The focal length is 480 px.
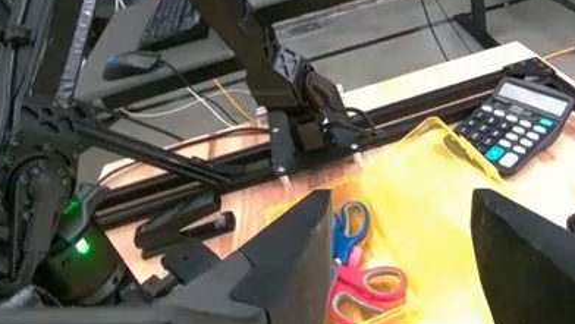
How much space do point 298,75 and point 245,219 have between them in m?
0.199

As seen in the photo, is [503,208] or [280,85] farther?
[280,85]

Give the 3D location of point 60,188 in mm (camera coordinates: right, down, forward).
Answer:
(-143, 16, 331)

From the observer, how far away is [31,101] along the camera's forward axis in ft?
1.074

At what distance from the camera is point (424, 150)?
0.623m

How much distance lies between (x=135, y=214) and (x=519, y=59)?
0.643 metres

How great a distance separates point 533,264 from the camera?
71 mm

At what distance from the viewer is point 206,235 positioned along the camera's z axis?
633mm

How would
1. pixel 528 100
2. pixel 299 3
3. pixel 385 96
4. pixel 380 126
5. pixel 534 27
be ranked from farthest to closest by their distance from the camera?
pixel 534 27
pixel 299 3
pixel 385 96
pixel 380 126
pixel 528 100

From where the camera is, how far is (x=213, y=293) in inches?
2.54

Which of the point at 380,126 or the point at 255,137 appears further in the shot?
the point at 255,137

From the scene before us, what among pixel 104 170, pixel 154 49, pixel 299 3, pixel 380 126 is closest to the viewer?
pixel 380 126

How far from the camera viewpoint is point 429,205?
0.553 meters

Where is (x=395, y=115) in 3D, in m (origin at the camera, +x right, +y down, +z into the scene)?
(0.165, -0.072, 0.707)

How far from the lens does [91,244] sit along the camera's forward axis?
355mm

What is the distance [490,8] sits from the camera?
2.916m

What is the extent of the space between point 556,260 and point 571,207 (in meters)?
0.502

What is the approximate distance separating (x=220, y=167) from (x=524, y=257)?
634 mm

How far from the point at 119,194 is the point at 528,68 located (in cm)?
64.8

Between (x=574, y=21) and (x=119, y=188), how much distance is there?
2710mm

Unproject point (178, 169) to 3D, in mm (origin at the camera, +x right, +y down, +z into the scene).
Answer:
(-144, 8, 674)

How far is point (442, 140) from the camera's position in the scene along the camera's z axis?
622 millimetres

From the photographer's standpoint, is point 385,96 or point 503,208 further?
point 385,96
